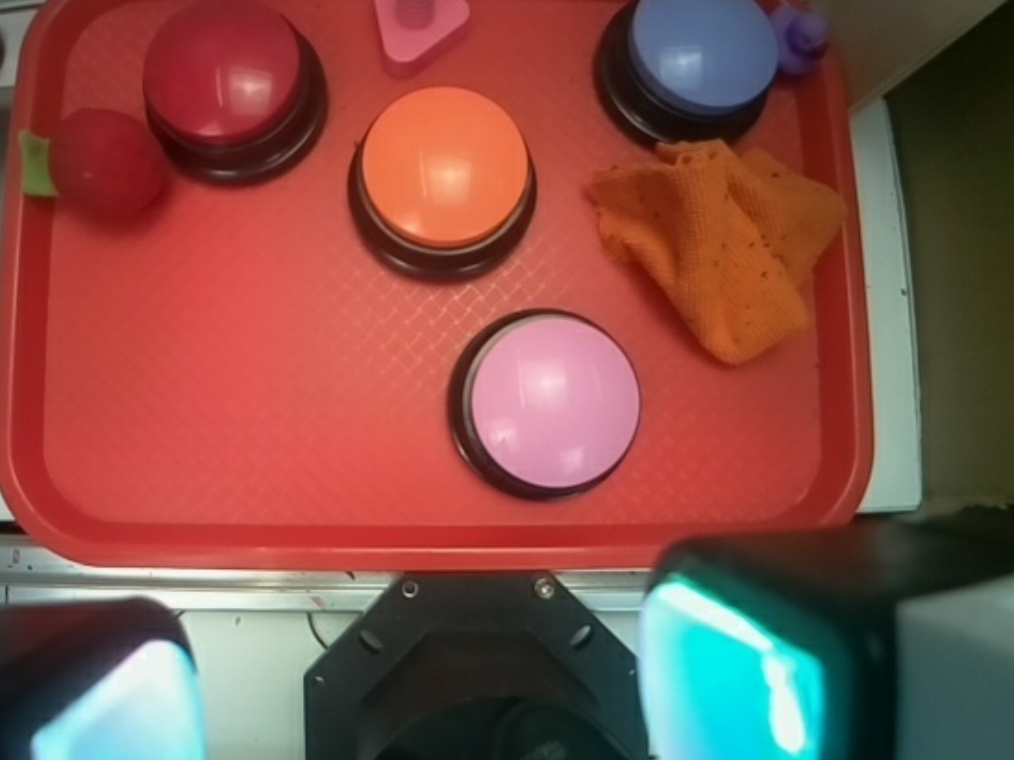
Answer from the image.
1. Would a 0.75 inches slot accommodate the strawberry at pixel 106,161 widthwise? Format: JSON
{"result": false}
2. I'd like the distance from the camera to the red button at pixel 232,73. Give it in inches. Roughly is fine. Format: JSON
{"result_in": 10}
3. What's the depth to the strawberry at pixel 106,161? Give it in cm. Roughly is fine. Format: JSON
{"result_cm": 25}
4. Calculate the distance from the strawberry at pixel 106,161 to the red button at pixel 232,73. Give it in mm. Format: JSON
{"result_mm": 66}
